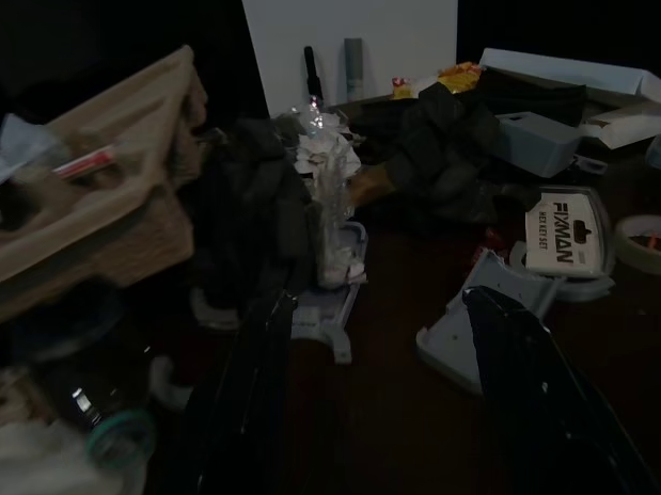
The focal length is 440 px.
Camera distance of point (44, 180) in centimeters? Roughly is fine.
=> 28
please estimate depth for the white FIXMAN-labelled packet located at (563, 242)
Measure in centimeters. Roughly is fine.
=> 30
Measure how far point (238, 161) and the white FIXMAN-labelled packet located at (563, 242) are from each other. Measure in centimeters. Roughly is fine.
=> 23
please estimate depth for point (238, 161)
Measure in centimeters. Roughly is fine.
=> 28
